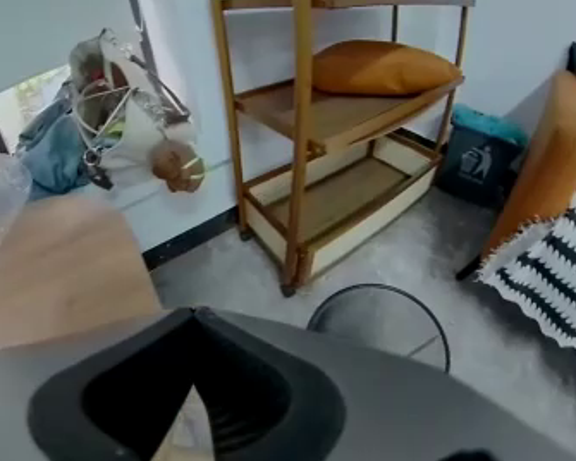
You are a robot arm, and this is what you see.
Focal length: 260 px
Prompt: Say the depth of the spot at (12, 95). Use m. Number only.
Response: 0.327

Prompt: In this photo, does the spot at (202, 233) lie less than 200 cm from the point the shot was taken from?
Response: yep

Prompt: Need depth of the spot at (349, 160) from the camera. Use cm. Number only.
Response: 105.5

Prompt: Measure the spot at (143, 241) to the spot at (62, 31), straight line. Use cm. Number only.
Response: 59.9

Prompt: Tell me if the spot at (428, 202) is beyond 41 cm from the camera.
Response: yep

